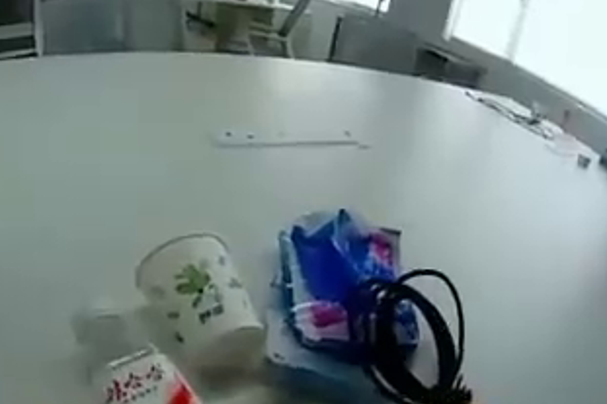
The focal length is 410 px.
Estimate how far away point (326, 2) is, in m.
3.627
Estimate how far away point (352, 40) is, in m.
2.239
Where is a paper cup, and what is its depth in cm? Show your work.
Position in the image: (188, 280)
Edges: (169, 240), (232, 366)
Apparent size = √((232 - 169)² + (366 - 240)²) = 141 px
Actual size ≈ 9.6 cm
Distance from the camera = focal length · actual size / apparent size = 410 · 9.6 / 141 = 27.9 cm
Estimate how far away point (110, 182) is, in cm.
45.6
